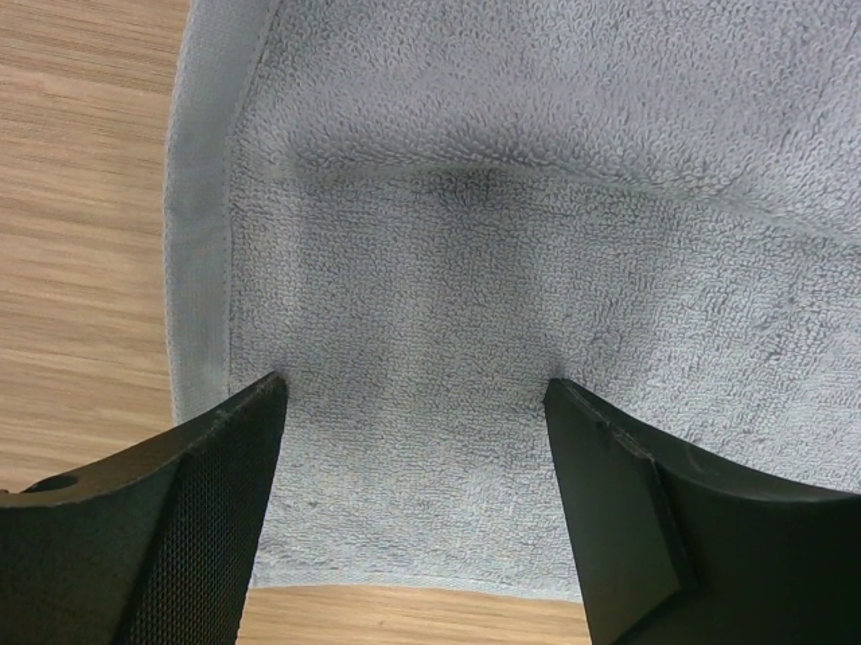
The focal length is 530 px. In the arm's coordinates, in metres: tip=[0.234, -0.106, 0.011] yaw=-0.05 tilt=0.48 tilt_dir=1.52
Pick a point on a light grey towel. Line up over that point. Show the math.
Light grey towel: pixel (444, 204)
Going straight down, the gripper lands at: (419, 384)
Offset right in the picture ≈ 0.006 m
Offset up in the picture ≈ 0.051 m
Picture right, in the arm's axes = (cos(yaw), sin(yaw)) = (cos(-0.05), sin(-0.05)) = (0.999, -0.050)
Picture up, in the arm's axes = (-sin(yaw), cos(yaw)) = (0.050, 0.999)
Move = offset right · picture right + offset up · picture up = 0.006 · (0.999, -0.050) + 0.051 · (0.050, 0.999) = (0.009, 0.051) m
Target = tip + move = (0.234, -0.106) + (0.009, 0.051) = (0.243, -0.055) m
Length of the move = √(0.009² + 0.051²) = 0.052 m
Lined up already (within 0.02 m)? 0.052 ≥ 0.02, so no
